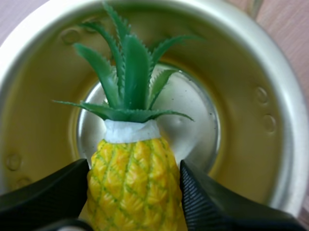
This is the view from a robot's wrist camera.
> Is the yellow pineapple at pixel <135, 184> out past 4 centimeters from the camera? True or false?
True.
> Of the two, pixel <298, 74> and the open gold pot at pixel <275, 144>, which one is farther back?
pixel <298, 74>
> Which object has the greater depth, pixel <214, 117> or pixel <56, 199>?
pixel <214, 117>
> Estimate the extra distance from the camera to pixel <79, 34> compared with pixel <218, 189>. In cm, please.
2.9
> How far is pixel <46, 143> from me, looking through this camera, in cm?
12.6
